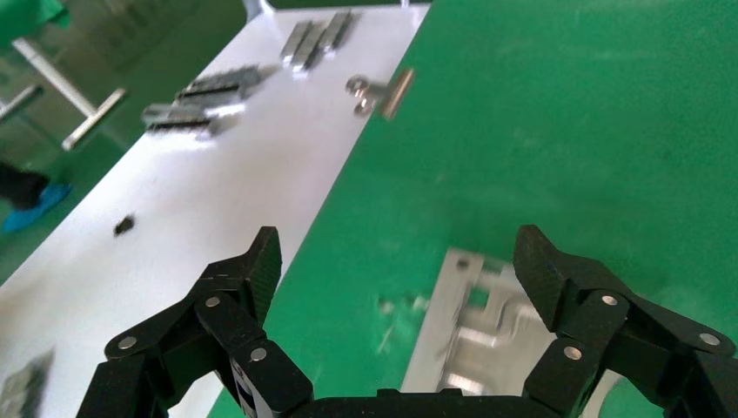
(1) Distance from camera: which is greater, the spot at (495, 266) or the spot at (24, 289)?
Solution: I'd go with the spot at (24, 289).
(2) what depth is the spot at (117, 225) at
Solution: Somewhere near 48.5 cm.
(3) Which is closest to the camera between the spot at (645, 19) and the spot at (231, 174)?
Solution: The closer one is the spot at (645, 19).
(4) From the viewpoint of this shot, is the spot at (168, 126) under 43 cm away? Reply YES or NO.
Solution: NO
